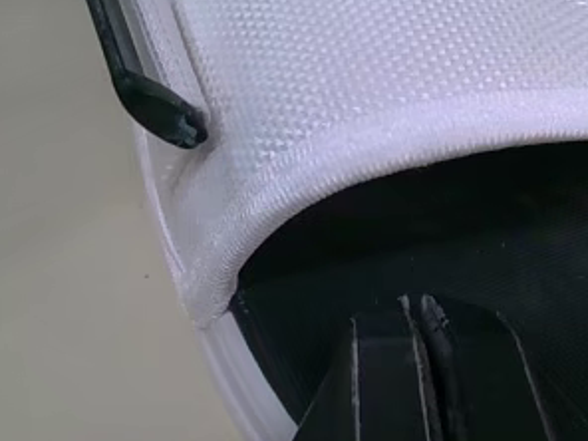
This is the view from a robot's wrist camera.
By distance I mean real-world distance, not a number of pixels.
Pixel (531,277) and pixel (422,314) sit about 20 mm from each other.
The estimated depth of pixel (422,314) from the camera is 90 mm.
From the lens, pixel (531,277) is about 102 mm away.
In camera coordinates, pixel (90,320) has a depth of 121 mm.
